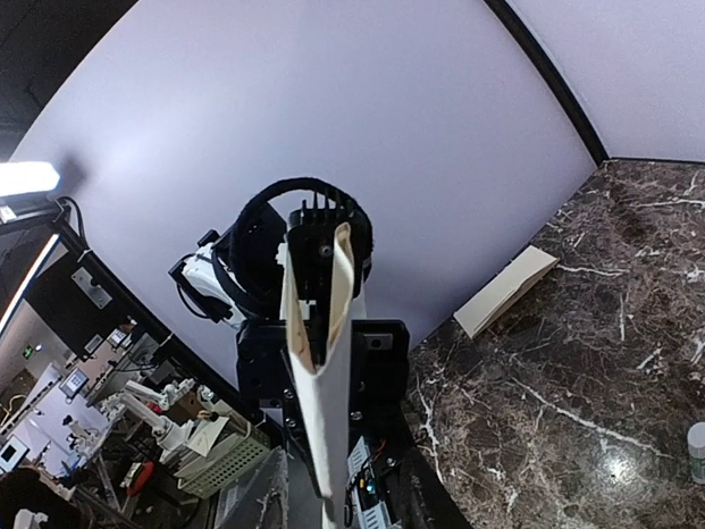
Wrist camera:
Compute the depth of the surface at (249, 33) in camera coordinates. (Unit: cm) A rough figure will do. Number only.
64
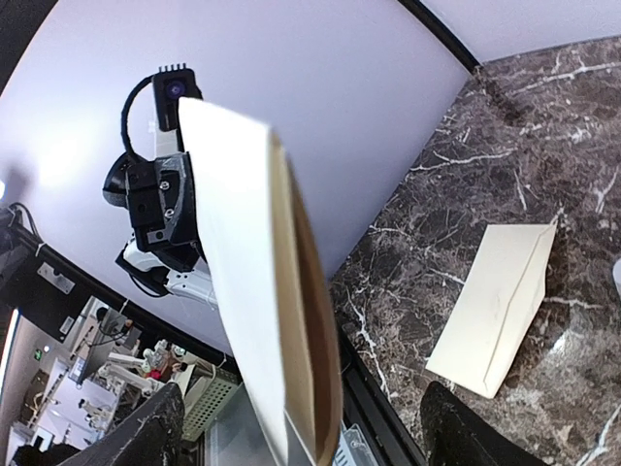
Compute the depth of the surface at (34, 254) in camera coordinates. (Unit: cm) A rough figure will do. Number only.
62
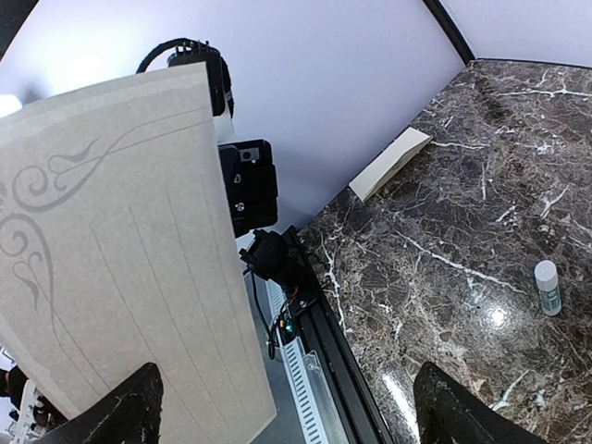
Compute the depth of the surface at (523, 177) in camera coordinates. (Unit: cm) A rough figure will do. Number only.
40
